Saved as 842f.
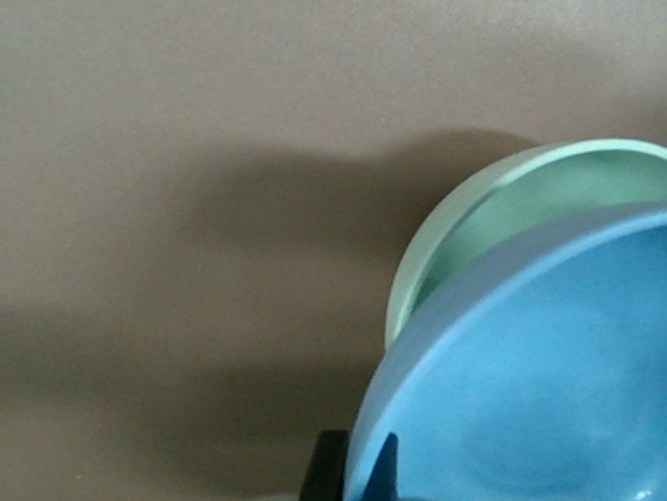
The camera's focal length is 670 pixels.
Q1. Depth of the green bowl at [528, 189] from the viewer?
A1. approx. 8.0 inches

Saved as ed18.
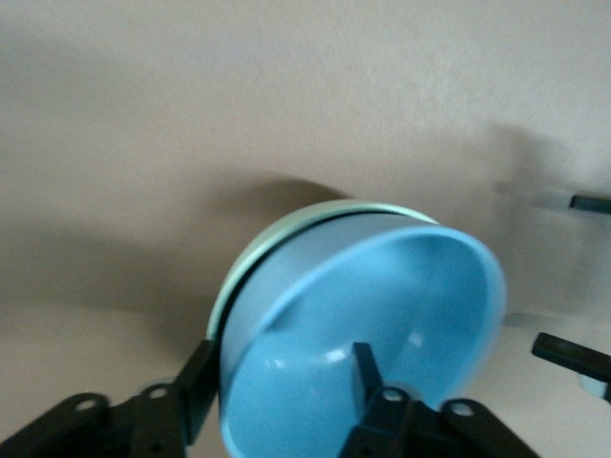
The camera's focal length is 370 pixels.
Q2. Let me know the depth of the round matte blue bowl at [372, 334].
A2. approx. 8.1 inches

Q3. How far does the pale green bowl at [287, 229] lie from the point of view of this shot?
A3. approx. 5.9 inches

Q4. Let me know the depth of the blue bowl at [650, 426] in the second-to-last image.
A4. approx. 7.2 inches

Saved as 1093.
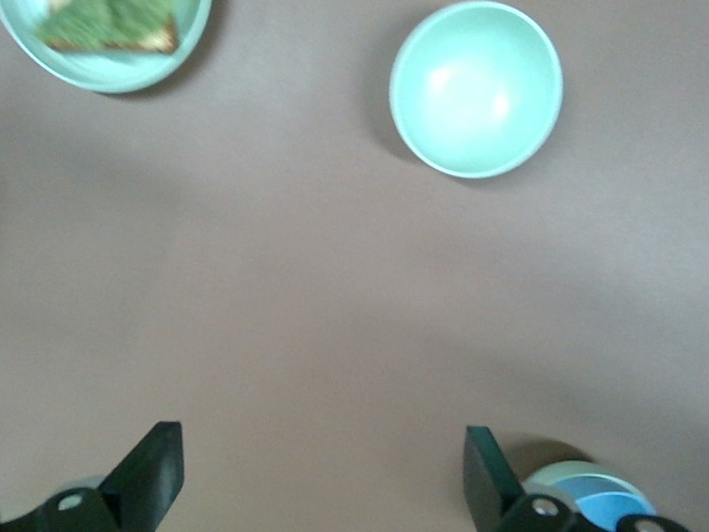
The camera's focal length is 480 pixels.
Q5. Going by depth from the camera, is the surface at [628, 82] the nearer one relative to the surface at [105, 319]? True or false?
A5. true

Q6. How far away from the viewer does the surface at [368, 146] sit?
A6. approx. 17.9 inches

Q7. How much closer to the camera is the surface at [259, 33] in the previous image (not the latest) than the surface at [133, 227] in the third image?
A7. 12.5 inches

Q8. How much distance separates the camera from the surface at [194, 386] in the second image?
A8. approx. 4.9 inches

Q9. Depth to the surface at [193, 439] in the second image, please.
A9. approx. 4.9 inches

